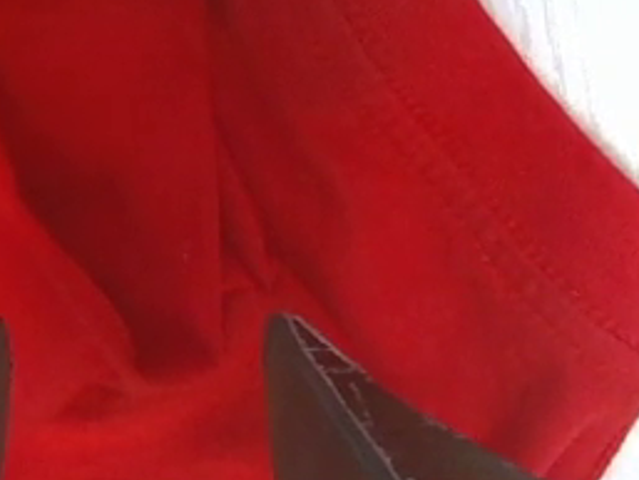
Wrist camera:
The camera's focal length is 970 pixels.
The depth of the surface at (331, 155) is 6.9 inches.
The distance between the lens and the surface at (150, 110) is 6.6 inches.
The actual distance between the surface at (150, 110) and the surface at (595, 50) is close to 2.9 inches.
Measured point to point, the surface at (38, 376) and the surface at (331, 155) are 2.6 inches apart.
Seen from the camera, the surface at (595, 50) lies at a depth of 6.7 inches.
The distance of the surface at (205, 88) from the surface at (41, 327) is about 2.0 inches.
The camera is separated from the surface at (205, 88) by 6.6 inches.
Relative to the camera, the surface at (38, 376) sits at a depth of 6.7 inches.
